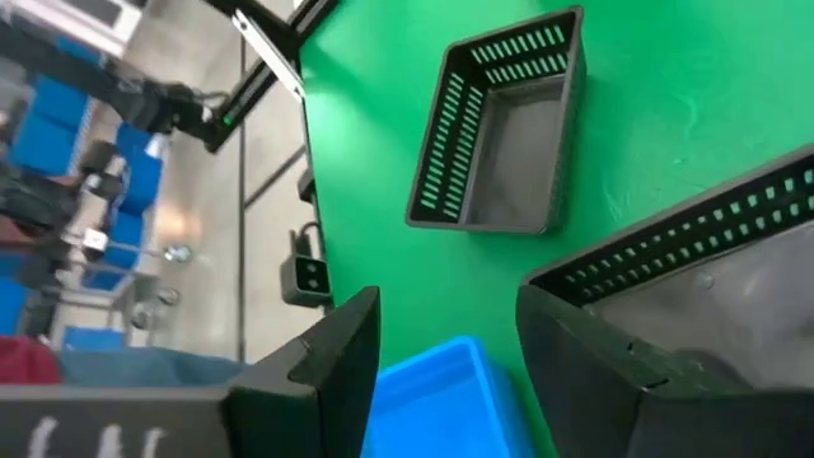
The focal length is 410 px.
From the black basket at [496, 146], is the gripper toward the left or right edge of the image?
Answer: left
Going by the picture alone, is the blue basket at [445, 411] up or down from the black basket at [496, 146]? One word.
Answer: down
